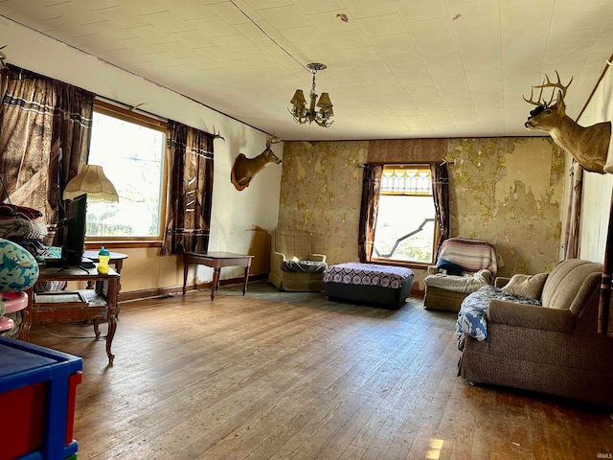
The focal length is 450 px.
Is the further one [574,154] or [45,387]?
[574,154]

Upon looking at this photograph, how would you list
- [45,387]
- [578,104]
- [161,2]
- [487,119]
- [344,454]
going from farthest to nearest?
[487,119], [578,104], [161,2], [344,454], [45,387]

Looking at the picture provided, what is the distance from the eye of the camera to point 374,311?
19.0 feet

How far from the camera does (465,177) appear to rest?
721cm

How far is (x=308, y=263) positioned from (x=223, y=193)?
5.65 feet

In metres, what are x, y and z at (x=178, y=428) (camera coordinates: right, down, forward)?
(-0.65, 1.02, 2.29)

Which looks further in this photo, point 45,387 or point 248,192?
point 248,192

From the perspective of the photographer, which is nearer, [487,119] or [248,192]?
[487,119]

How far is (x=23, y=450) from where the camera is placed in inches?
28.6

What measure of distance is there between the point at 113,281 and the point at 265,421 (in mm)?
1490

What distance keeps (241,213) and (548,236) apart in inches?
188

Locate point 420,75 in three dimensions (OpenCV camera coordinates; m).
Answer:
(1.14, -1.55, 4.49)

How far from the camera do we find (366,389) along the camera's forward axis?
119 inches

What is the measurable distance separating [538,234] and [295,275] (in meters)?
3.76

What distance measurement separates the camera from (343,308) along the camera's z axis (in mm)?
5926

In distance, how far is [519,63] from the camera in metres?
4.02

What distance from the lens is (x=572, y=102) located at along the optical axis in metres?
4.98

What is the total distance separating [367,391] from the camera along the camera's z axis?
9.79ft

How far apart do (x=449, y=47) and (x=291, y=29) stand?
4.37ft

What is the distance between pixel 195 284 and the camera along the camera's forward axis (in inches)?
254

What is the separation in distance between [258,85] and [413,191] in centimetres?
354

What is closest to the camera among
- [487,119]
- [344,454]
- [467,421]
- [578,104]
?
[344,454]

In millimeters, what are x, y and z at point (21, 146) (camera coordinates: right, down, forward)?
(-2576, -758, 4055)
